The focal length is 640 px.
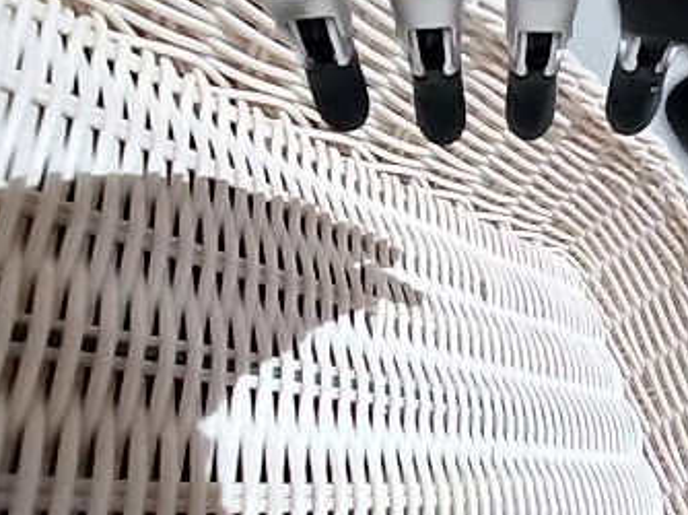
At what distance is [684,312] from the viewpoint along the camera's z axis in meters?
0.259

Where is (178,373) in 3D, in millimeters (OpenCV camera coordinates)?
(-34, 25, 140)

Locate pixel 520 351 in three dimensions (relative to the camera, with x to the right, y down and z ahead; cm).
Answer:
(6.3, 3.4, 22.3)

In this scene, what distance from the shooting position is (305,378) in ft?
0.521

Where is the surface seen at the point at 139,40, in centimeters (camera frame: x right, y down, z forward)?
(-5.2, -5.6, 18.4)

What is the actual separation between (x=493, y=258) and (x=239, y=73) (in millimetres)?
112

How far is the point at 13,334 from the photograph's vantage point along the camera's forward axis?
0.419 ft

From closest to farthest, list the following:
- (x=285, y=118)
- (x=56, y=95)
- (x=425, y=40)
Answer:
(x=425, y=40) → (x=56, y=95) → (x=285, y=118)

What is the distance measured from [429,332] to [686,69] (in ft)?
0.346

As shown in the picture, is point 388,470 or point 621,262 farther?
point 621,262

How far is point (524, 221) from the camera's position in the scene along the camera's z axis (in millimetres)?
273

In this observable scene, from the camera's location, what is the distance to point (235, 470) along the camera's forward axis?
135 mm

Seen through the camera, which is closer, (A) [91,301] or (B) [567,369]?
(A) [91,301]

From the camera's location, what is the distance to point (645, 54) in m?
0.124

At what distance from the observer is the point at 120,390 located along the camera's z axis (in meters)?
0.132

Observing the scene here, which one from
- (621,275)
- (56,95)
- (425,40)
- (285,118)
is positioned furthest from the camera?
(621,275)

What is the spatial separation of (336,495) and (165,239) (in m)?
0.070

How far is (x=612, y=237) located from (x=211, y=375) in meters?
0.211

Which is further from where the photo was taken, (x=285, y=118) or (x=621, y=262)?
(x=621, y=262)

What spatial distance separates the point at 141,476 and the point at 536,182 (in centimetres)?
19.5

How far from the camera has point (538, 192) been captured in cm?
26.5

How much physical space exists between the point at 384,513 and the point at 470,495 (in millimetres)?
33

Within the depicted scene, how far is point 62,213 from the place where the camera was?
0.474 feet
